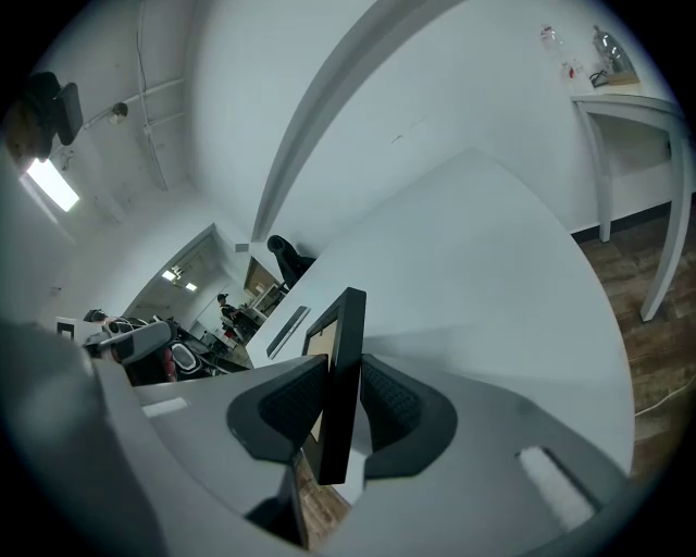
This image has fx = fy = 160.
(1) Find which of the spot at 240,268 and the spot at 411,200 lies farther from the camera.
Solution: the spot at 240,268
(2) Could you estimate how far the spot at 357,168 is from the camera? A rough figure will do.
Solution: 94 centimetres
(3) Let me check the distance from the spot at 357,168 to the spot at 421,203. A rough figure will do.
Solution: 73 centimetres
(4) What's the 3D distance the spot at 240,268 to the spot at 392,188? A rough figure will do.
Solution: 456 centimetres
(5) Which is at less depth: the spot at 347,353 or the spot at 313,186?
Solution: the spot at 347,353
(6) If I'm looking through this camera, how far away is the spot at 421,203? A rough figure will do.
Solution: 42 centimetres
